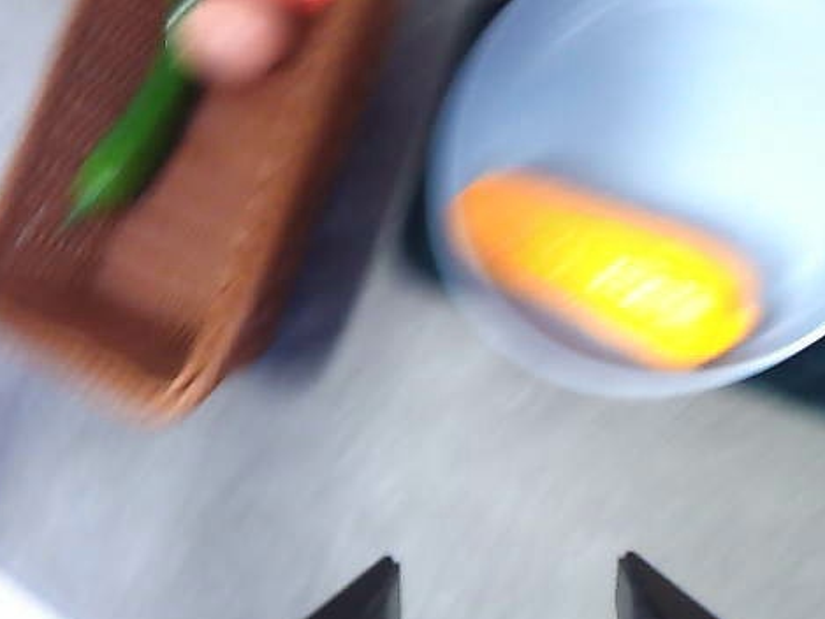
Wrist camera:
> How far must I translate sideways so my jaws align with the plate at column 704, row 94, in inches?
3.3 in right, more or less.
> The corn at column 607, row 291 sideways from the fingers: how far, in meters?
Maybe 0.037 m right.
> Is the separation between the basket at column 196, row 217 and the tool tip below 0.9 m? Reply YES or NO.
YES
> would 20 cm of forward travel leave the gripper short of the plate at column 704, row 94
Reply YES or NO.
YES
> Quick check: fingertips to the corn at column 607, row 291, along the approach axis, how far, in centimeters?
Around 18.7 cm forward.
